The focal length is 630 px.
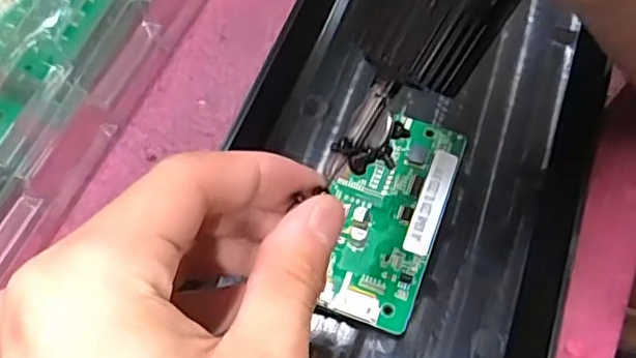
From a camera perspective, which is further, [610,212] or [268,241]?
[610,212]

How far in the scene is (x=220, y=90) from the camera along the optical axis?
1.003 feet

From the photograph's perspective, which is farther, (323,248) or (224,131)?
(224,131)

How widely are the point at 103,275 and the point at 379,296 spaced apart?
0.470 ft

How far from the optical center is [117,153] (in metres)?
0.29

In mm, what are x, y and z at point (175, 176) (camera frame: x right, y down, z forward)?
(-33, -1, 147)

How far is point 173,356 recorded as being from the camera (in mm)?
124

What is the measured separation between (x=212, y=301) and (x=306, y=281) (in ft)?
0.15

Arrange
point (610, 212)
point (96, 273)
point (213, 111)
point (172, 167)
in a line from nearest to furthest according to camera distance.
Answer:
point (96, 273) → point (172, 167) → point (610, 212) → point (213, 111)

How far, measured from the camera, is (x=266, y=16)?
1.063ft

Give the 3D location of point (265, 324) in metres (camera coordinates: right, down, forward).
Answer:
(-0.012, 0.033, 0.144)

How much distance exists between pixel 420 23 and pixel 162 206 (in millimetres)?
71

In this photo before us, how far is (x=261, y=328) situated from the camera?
0.14 m

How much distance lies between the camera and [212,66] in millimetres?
312

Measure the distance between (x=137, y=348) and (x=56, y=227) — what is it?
0.17m

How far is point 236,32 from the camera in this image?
32.0 centimetres

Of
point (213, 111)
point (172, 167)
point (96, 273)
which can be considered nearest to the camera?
point (96, 273)

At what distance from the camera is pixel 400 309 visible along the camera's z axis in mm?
242

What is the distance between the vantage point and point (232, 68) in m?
0.31

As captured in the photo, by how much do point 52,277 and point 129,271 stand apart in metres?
0.01

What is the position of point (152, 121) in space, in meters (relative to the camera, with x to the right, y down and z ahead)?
(-0.078, -0.027, 0.297)

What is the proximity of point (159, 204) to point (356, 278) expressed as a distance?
125 mm

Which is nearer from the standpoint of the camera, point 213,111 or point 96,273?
point 96,273
